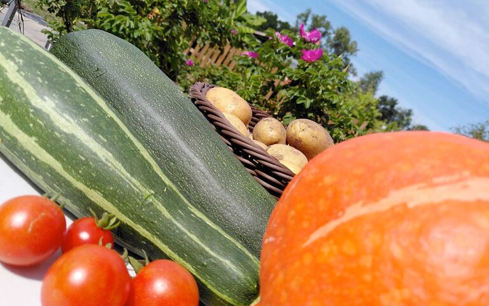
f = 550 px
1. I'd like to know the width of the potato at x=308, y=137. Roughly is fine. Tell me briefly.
My estimate is 5 centimeters.
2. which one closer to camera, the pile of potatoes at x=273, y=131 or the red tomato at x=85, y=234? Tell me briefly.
The closer one is the red tomato.
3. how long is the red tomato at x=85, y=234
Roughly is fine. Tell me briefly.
I'd say 4 centimeters.
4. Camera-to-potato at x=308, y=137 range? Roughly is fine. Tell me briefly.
It's about 84 centimeters away.
